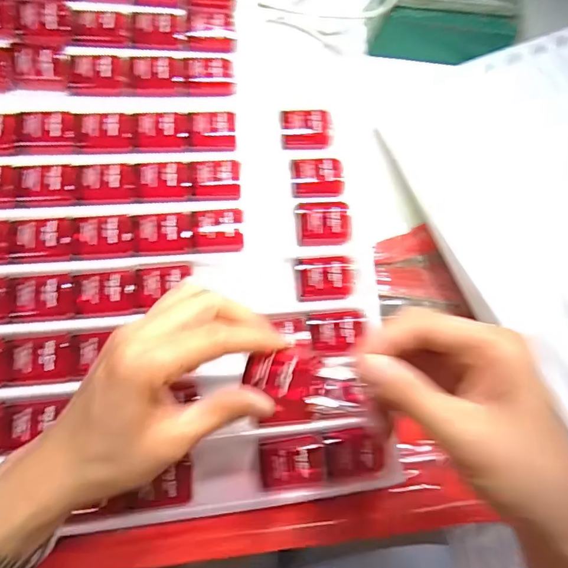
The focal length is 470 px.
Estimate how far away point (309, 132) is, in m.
0.360
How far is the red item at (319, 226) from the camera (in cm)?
35.2
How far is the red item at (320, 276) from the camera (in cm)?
34.2
